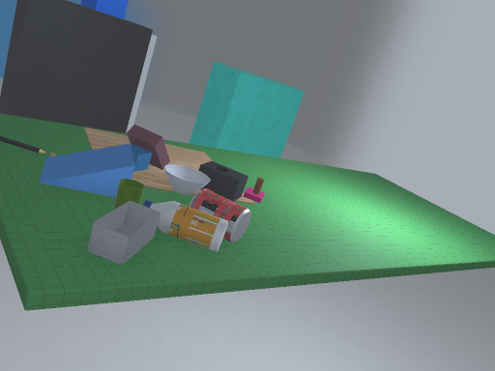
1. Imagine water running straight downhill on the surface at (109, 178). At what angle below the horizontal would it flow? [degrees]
90°
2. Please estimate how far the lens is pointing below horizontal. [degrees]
16°
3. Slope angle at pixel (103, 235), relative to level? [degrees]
90°
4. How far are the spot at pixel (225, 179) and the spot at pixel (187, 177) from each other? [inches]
3.8 inches
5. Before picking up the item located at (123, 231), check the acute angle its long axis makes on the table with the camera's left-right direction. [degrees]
79°
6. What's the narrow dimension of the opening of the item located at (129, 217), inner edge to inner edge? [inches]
2.3 inches
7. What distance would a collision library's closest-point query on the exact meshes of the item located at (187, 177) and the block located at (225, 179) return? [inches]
0.4 inches
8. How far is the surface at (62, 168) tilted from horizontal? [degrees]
25°
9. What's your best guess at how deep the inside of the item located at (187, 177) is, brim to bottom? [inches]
1.6 inches
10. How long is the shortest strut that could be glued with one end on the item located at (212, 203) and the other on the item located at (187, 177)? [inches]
3.1 inches
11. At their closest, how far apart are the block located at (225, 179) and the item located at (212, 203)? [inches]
6.2 inches
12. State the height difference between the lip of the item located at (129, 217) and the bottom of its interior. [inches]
1.8 inches
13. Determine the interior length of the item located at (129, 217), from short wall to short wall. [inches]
5.1 inches
